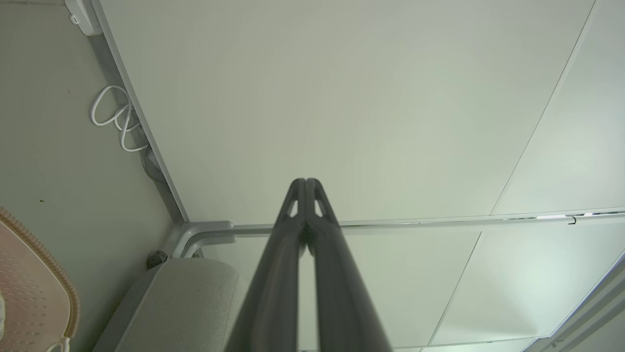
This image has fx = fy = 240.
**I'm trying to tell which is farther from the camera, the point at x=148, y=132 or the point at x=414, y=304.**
The point at x=414, y=304

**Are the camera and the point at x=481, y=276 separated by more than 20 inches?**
Yes

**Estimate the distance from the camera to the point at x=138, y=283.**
24.9 inches

